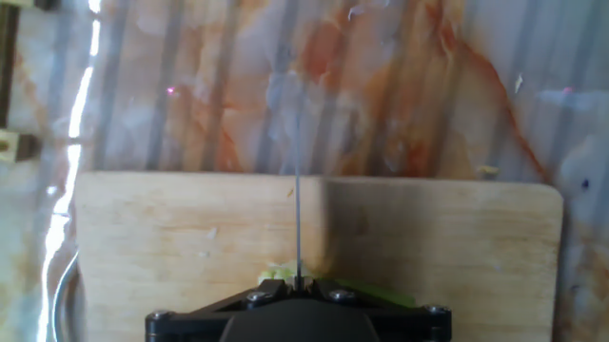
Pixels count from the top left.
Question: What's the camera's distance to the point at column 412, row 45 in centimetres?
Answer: The depth is 29.6 cm.

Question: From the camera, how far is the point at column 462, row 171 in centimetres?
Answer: The point at column 462, row 171 sits about 30.3 cm away.

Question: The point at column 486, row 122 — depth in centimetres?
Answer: Somewhere near 29.9 cm.

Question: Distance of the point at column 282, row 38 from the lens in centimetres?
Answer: About 30.1 cm from the camera.

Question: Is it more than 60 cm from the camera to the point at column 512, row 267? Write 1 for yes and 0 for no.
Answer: 0

